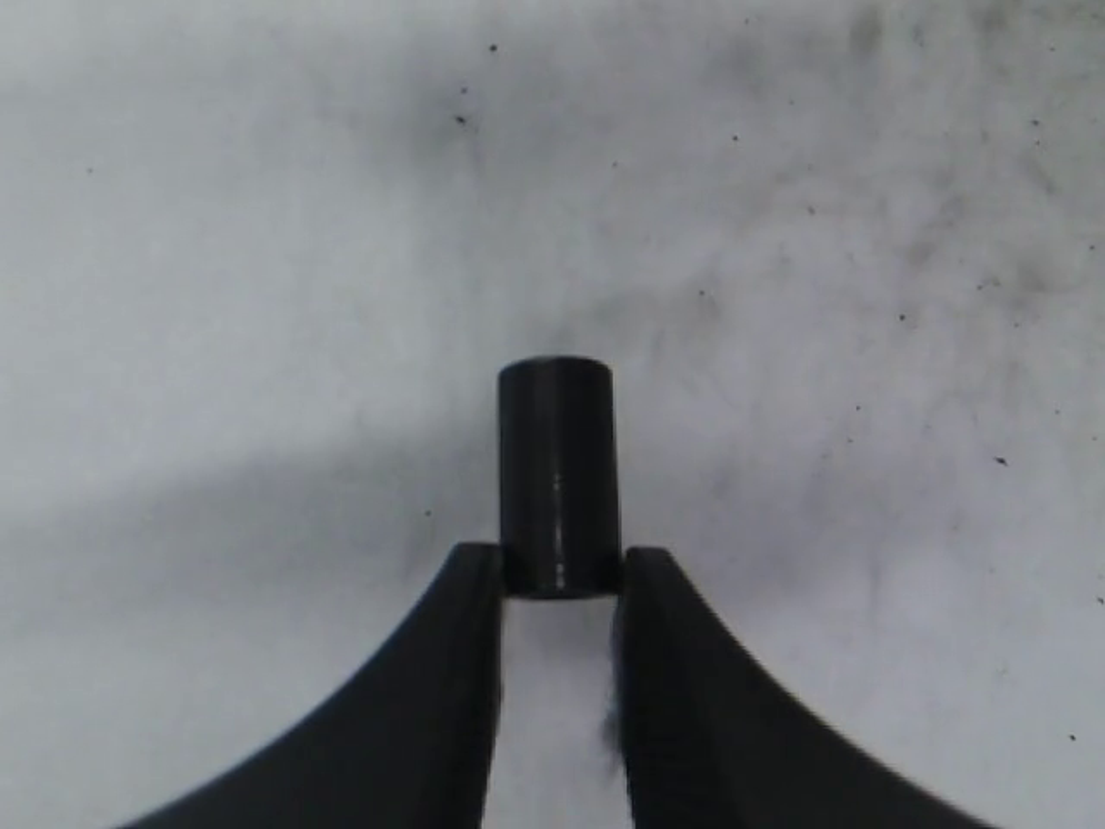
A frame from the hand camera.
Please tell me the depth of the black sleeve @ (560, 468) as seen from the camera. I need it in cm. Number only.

12

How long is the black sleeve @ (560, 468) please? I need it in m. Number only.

0.03

